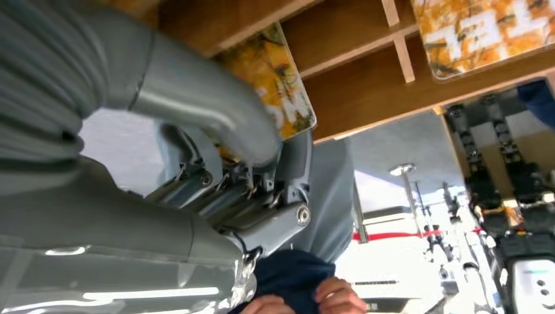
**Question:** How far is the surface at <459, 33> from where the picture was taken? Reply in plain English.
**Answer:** The depth is 9.6 cm.

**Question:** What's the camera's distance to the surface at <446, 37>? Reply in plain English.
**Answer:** I'd estimate 9.8 cm.

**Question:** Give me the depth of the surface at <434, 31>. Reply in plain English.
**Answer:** The depth is 10.0 cm.

